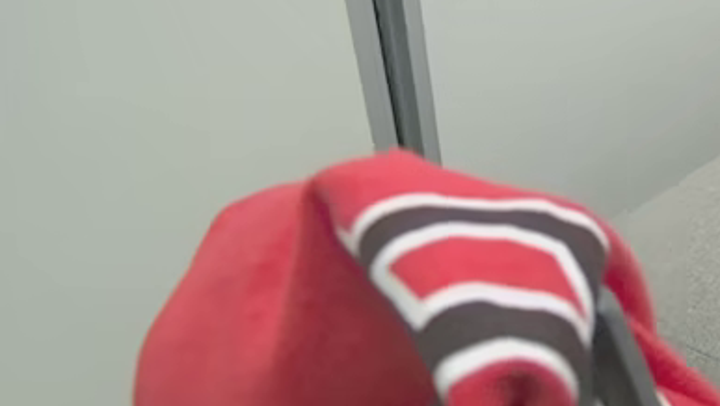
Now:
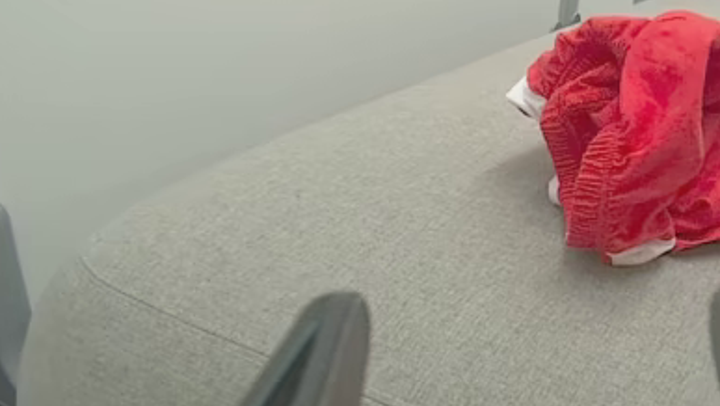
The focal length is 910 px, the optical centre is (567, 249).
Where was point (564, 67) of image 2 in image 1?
out of view
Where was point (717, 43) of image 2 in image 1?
out of view
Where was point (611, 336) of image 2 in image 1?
out of view
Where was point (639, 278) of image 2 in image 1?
out of view
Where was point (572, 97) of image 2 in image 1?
out of view
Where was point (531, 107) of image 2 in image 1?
out of view
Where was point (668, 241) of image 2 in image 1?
out of view
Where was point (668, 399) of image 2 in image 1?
out of view
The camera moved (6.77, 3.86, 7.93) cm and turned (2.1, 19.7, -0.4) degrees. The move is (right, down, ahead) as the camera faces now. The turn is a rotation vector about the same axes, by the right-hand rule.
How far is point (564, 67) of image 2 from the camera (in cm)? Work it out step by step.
In image 1: out of view, so can't triangulate
Depth ≈ 46.9 cm
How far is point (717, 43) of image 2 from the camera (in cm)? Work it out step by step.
In image 1: out of view, so can't triangulate
Depth ≈ 41.3 cm
